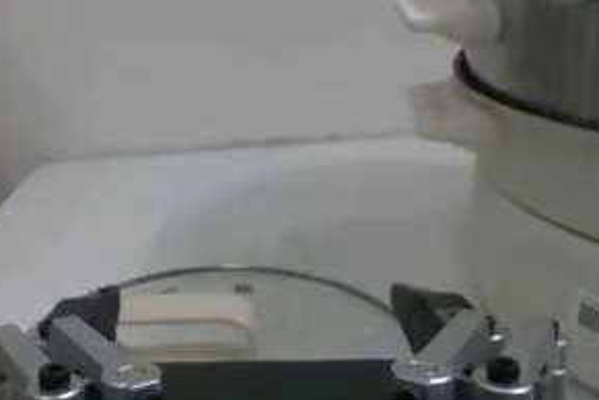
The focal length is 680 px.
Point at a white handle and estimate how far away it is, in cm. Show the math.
Position in the image: (447, 9)
Endpoints: (400, 12), (499, 12)
Apparent span = 499 - 400 = 99 px
True span ≈ 5.0 cm
Distance = focal length × true span / apparent span = 680 × 5.0 / 99 = 34.3 cm
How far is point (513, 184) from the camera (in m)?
0.355
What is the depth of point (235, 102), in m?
0.722
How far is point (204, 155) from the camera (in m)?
0.718
